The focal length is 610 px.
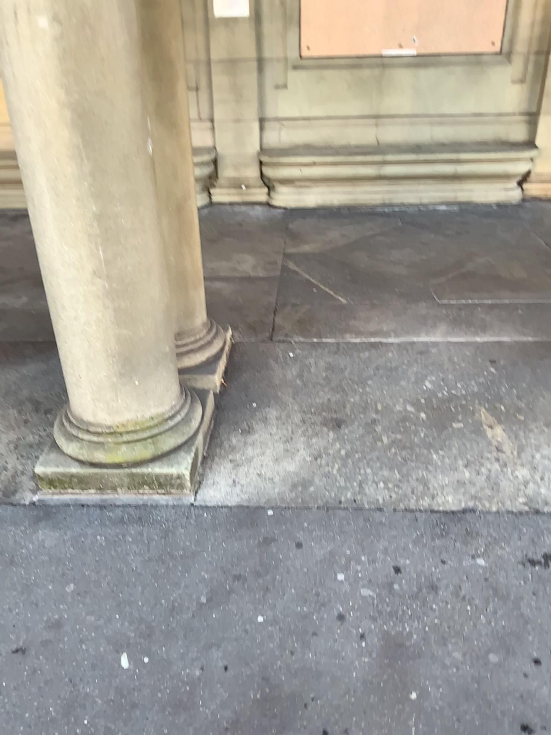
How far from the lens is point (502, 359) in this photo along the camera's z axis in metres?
3.10

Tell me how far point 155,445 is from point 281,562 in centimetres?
64

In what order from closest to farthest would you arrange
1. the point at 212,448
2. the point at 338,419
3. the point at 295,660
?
1. the point at 295,660
2. the point at 212,448
3. the point at 338,419

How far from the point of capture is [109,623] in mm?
1781

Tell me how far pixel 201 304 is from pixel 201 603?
4.71ft

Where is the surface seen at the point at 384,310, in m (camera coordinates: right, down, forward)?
(0.66, -0.29, 3.62)

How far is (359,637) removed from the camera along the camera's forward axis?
5.60 feet

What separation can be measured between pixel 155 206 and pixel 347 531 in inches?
49.7

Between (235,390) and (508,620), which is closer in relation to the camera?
(508,620)

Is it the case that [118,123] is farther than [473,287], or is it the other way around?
[473,287]

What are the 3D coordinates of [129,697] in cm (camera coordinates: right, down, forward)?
(-38, 89, 159)

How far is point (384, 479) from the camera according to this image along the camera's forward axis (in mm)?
2279

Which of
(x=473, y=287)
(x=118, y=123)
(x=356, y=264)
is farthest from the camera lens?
(x=356, y=264)

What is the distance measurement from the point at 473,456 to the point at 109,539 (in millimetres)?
1405

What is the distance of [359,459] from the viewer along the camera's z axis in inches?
94.2

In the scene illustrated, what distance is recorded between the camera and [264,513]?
2137mm

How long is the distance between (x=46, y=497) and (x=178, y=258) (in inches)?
40.7

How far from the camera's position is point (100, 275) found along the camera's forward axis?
193 cm

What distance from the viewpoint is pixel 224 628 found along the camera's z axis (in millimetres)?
1752

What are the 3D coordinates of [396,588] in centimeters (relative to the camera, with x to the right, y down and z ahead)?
(37, 70, 185)

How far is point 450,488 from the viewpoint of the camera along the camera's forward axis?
2.23 meters

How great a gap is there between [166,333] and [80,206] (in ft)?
1.80

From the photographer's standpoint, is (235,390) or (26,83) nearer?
(26,83)
